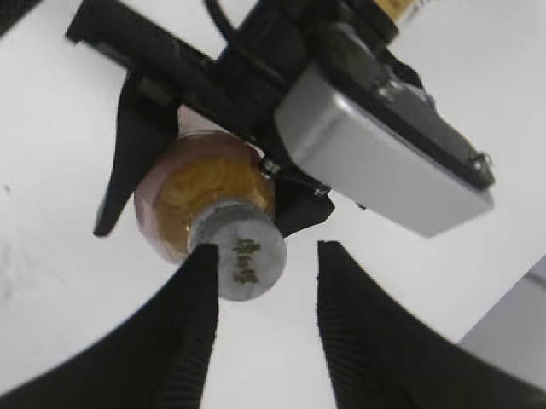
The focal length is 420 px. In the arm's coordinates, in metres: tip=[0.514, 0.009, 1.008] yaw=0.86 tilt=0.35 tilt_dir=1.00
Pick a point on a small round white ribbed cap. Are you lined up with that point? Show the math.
Small round white ribbed cap: pixel (251, 244)
Going straight down, the gripper lands at: (249, 245)
Error right in the picture ≈ 0.001 m
Error up in the picture ≈ 0.000 m
Picture right, in the arm's axes = (cos(yaw), sin(yaw)) = (cos(0.86), sin(0.86)) = (0.652, 0.758)
Picture up, in the arm's axes = (-sin(yaw), cos(yaw)) = (-0.758, 0.652)
Move = error right × picture right + error up × picture up = 0.001 × (0.652, 0.758) + 0.000 × (-0.758, 0.652) = (0.001, 0.001) m
Target = tip + move = (0.514, 0.009) + (0.001, 0.001) = (0.515, 0.010) m
Distance to move = √(0.001² + 0.001²) = 0.001 m
Lined up (within 0.02 m)? 0.001 < 0.02, so yes
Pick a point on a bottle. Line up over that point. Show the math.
Bottle: pixel (206, 193)
Going straight down, the gripper lands at: (249, 245)
Error right in the picture ≈ -0.005 m
Error up in the picture ≈ 0.004 m
Picture right, in the arm's axes = (cos(yaw), sin(yaw)) = (cos(0.86), sin(0.86)) = (0.652, 0.758)
Picture up, in the arm's axes = (-sin(yaw), cos(yaw)) = (-0.758, 0.652)
Move = error right × picture right + error up × picture up = -0.005 × (0.652, 0.758) + 0.004 × (-0.758, 0.652) = (-0.006, -0.001) m
Target = tip + move = (0.514, 0.009) + (-0.006, -0.001) = (0.508, 0.008) m
Distance to move = √((-0.006)² + (-0.001)²) = 0.006 m
Lined up before the move (within 0.02 m)? 0.006 < 0.02, so yes
